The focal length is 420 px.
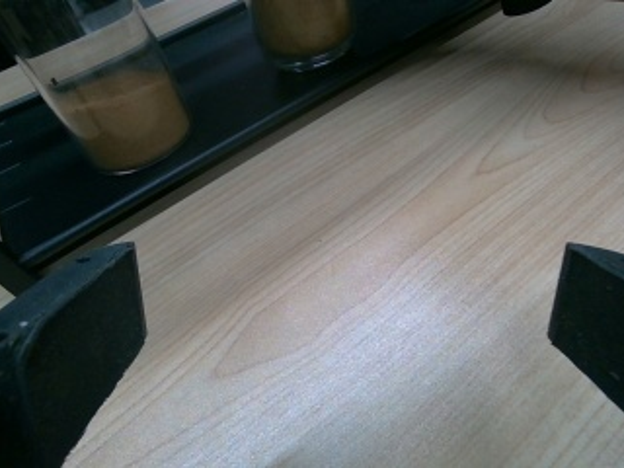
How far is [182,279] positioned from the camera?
146 millimetres

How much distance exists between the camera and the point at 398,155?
0.174m

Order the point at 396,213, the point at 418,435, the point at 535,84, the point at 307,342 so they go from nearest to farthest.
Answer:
the point at 418,435 < the point at 307,342 < the point at 396,213 < the point at 535,84

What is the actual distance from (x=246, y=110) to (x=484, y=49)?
0.131 m

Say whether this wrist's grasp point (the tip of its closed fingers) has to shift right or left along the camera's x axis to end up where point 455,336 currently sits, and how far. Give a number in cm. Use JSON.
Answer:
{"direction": "right", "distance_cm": 3.1}

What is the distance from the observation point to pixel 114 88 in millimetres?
161

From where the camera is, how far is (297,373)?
0.373 ft

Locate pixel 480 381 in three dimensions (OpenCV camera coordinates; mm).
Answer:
(41, 36, 104)

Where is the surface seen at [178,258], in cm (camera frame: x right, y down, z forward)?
(-4.9, 0.9, 15.4)

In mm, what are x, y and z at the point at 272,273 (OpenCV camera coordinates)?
(-13, 13, 141)

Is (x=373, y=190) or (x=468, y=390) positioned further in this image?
(x=373, y=190)

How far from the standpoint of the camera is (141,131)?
17.2 centimetres

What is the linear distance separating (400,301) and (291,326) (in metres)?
0.033

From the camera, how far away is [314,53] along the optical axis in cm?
21.1

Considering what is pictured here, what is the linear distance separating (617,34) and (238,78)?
19.2cm

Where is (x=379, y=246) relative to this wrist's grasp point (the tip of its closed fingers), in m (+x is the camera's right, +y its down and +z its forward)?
(0.015, -0.002, 0.028)

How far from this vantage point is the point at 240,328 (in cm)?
12.7

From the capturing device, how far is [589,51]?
20.6 cm

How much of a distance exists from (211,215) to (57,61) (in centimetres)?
7.9

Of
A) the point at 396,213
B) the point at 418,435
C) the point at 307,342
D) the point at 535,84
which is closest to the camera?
the point at 418,435

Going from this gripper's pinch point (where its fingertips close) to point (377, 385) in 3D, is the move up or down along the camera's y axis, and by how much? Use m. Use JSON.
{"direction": "down", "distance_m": 0.032}

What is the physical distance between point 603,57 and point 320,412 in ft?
0.681

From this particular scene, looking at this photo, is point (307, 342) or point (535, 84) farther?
point (535, 84)

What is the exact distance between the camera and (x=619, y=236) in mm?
127

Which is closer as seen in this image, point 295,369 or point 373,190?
point 295,369

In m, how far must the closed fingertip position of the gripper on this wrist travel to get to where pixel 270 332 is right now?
0.032

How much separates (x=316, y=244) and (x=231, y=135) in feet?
0.214
